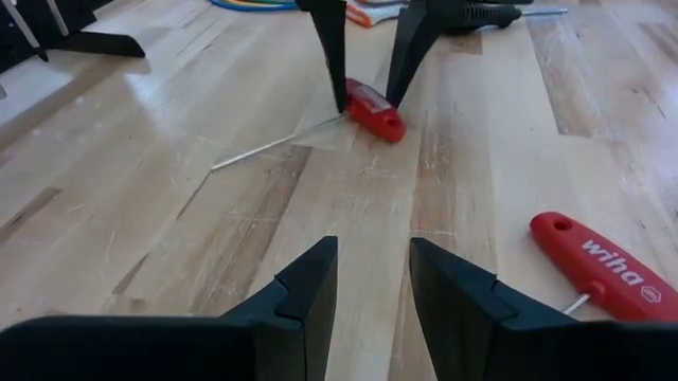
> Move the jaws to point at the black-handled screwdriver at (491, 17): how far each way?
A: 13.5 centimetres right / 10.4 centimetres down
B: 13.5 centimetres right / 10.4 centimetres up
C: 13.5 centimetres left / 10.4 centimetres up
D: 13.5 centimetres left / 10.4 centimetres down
B
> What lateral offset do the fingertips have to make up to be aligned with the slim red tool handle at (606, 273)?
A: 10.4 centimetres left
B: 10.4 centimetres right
B
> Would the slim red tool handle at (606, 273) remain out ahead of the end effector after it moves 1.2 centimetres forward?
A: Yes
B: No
A
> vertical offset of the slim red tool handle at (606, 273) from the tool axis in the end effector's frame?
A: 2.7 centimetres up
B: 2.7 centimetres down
B
